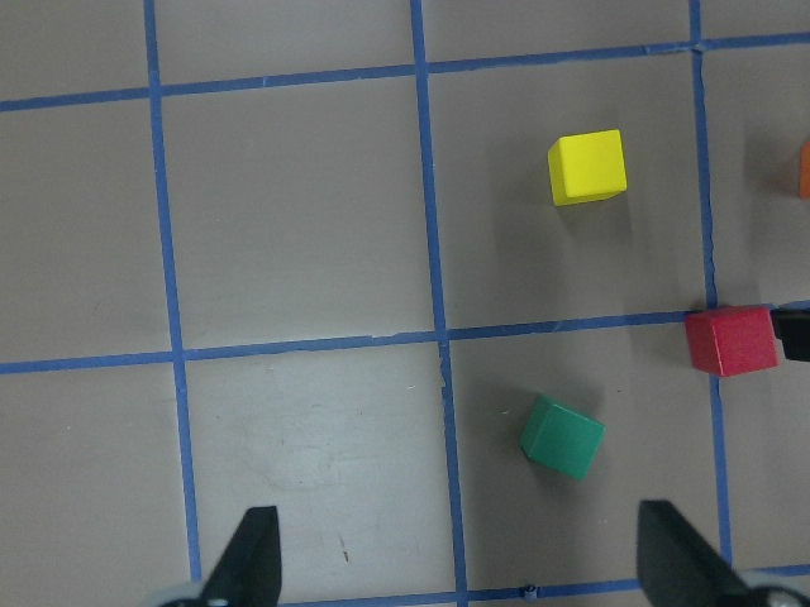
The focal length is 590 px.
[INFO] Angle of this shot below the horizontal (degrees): 88
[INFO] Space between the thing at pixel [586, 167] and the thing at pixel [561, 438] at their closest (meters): 0.159
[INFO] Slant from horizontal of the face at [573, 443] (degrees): 0
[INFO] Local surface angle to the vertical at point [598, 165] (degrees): 90
